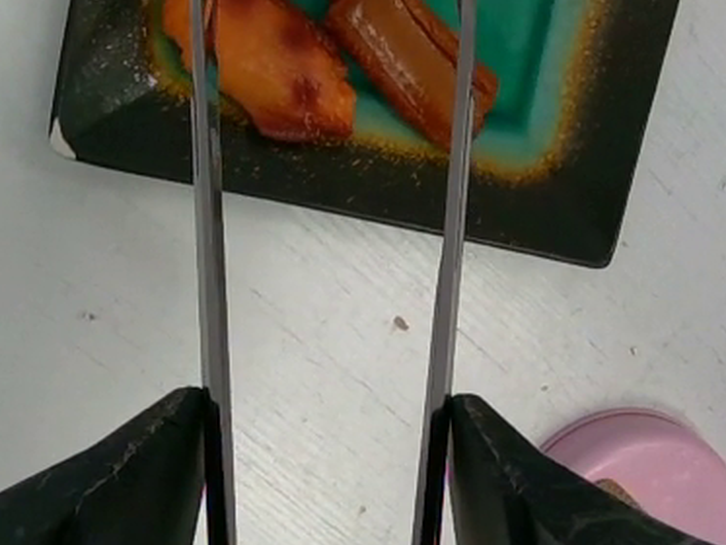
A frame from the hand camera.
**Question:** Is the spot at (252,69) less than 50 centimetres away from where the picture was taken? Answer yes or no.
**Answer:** Yes.

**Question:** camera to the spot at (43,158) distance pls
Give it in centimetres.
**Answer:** 27.1 centimetres.

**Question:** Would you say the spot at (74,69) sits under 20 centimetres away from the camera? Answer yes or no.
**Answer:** No.

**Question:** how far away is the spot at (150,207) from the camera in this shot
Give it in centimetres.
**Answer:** 28.1 centimetres.

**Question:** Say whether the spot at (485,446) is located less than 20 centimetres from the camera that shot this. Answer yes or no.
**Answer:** Yes.

